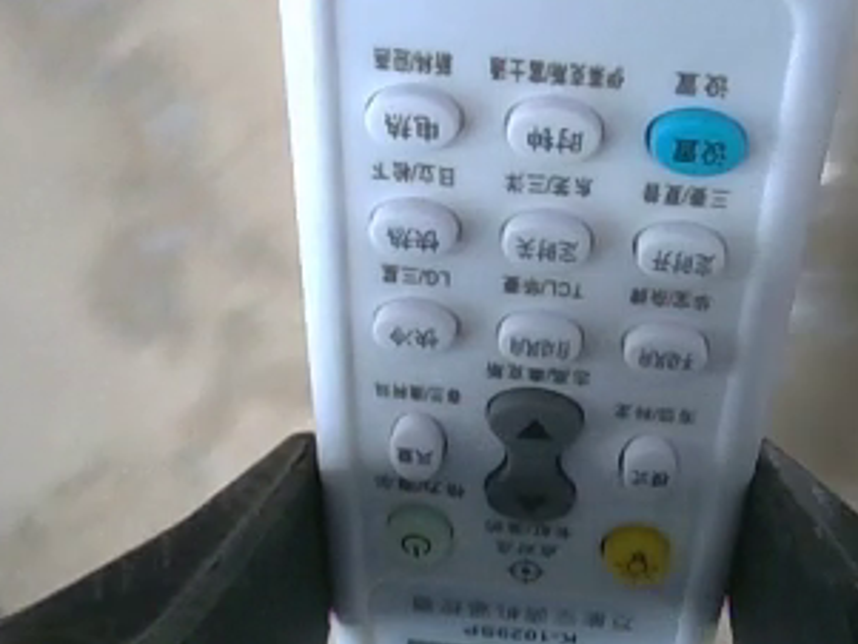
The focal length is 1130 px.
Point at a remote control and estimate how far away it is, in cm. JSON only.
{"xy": [562, 69], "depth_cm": 9.6}
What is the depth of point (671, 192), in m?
0.10
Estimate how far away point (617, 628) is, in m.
0.14
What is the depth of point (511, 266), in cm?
10.7
